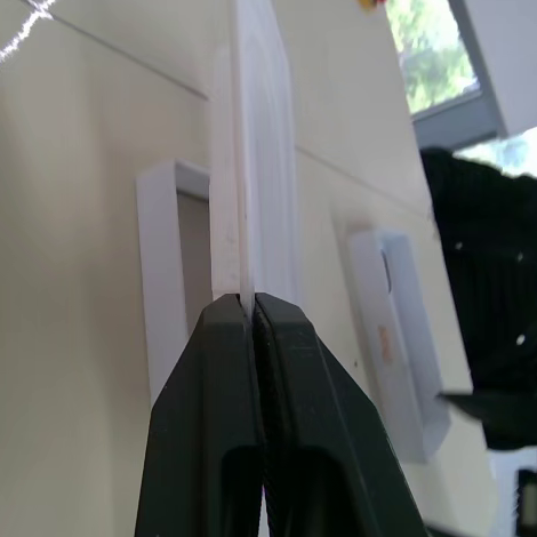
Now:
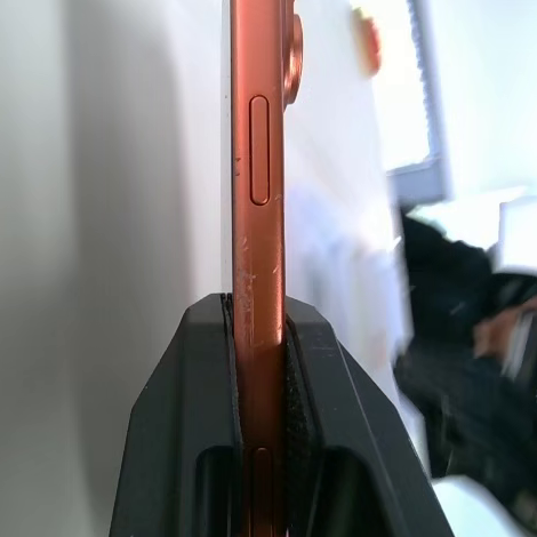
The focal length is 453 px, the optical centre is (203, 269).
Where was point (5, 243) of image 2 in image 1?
out of view
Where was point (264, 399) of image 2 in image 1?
moved
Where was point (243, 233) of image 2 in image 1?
moved
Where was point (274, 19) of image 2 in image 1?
out of view
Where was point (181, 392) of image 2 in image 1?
on the gripper
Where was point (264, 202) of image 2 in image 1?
moved
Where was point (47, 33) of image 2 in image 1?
out of view
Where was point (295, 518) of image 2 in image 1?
on the gripper
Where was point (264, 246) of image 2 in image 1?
moved
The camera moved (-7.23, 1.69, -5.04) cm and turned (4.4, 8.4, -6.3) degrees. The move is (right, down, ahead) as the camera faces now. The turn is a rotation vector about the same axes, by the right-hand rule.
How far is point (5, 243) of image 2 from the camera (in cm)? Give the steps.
Match in image 1: out of view, so can't triangulate
Depth by eye ≈ 10.3 cm
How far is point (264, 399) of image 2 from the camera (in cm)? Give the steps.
Match in image 1: it moved, so can't triangulate
Depth by eye ≈ 7.2 cm
